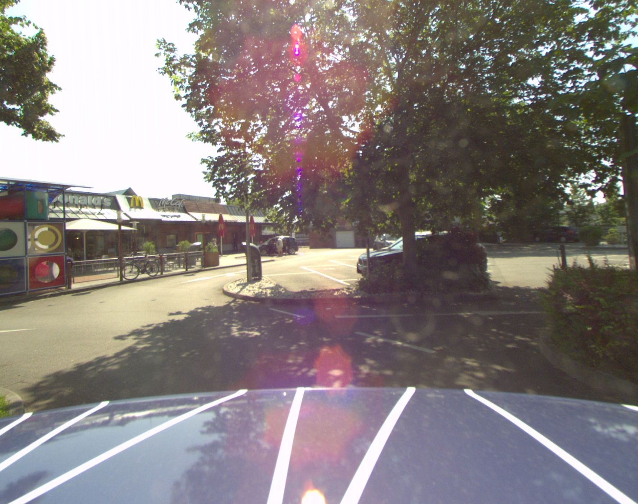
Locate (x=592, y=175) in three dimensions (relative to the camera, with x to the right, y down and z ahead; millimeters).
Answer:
(5512, -1562, 6804)

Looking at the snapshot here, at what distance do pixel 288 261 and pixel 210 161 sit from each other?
44.6ft

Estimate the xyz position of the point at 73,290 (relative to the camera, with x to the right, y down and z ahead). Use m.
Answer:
(-9.51, 1.45, 12.28)

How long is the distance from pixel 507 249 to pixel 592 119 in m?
29.1

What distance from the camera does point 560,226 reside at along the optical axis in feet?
115

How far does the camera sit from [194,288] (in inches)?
482

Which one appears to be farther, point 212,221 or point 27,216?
point 212,221

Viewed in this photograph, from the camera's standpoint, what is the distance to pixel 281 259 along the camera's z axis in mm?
24891

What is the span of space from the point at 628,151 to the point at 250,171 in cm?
838

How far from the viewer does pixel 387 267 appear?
989 centimetres

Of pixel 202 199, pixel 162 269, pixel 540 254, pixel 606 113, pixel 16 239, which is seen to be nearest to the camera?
pixel 606 113

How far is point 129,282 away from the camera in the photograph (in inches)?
532

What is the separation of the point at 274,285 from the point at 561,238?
31.7 metres

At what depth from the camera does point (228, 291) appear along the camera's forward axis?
11.0 metres

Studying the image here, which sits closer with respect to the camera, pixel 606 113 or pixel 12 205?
pixel 606 113

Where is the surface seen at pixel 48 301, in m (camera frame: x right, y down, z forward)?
(-9.15, 1.64, 10.71)

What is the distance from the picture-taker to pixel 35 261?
10860 mm

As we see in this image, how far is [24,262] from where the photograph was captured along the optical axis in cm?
1057

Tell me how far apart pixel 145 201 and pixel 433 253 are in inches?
947

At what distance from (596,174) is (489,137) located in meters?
2.12

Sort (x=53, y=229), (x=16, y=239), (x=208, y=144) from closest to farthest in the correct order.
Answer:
(x=208, y=144) → (x=16, y=239) → (x=53, y=229)

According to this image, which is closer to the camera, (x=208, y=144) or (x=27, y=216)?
(x=208, y=144)

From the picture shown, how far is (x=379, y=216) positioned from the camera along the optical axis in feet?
34.2
